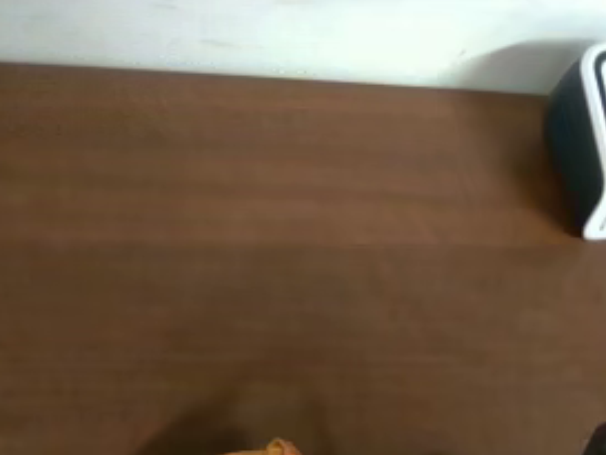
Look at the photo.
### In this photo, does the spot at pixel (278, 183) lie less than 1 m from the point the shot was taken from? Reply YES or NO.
YES

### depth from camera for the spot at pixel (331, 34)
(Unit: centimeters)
53.5 cm

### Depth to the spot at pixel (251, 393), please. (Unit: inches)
16.7 in

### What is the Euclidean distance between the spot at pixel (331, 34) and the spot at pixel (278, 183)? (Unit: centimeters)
12.0 cm

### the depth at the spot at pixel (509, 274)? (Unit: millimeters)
503 mm

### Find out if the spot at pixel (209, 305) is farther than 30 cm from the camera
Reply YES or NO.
YES

